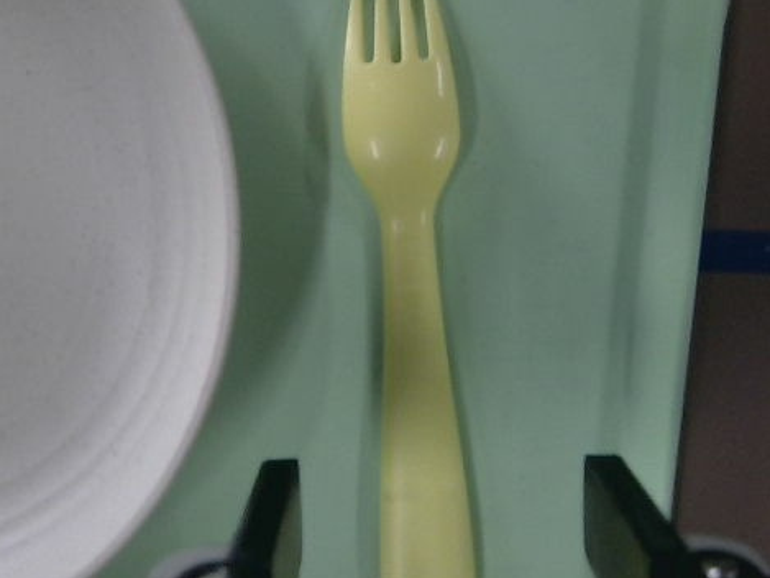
- How far away along the pointing direction is the plate @ [46, 243] from the gripper fingertips, in m? Leave out the unit.
= 0.024
- Determine the lateral and vertical displacement of the end effector required to align it with the plate @ [46, 243] in the gripper frame. [m] Leave out the unit. Positive means right and down.
= (-0.092, -0.051)
